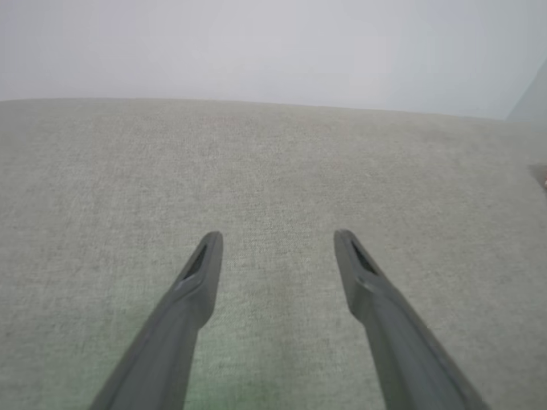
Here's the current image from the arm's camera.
**At what distance from the camera does pixel <474, 78> appear?**
54.8 cm.

**Find out if pixel <67, 252> is farther than 9 cm from the camera**
Yes.

**Would pixel <193, 51> be more than 90 cm from the camera in this shot?**
No.

